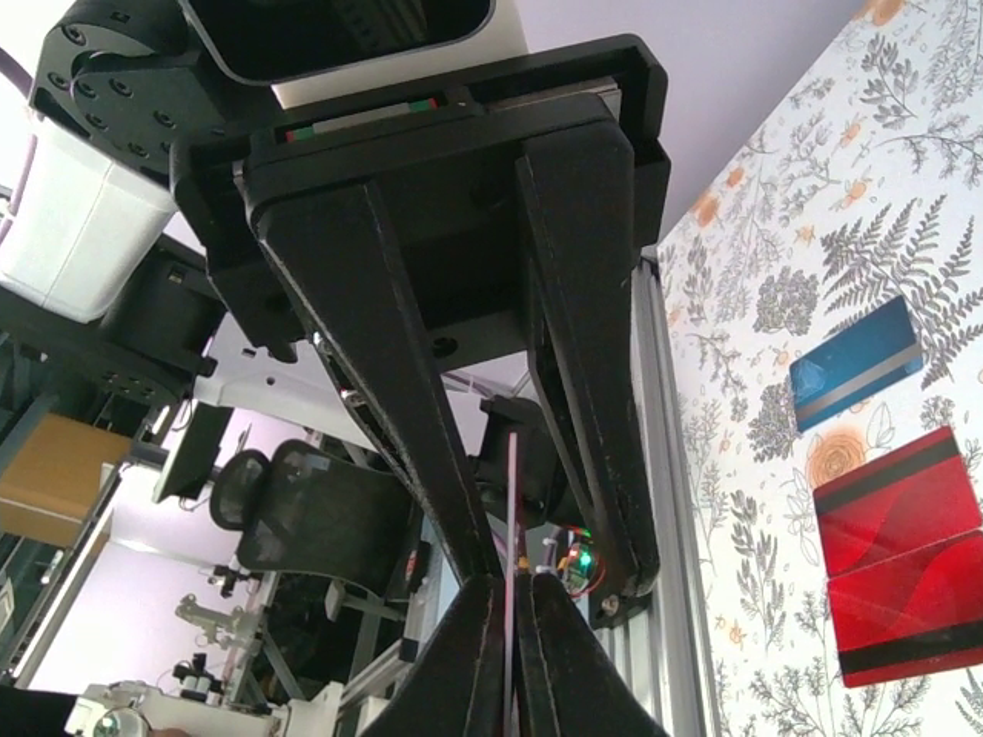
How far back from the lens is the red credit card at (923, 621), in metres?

0.295 m

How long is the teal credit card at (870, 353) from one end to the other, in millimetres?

81 mm

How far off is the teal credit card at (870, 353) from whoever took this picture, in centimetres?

37.9 cm

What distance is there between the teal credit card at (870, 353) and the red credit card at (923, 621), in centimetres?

15.1 cm

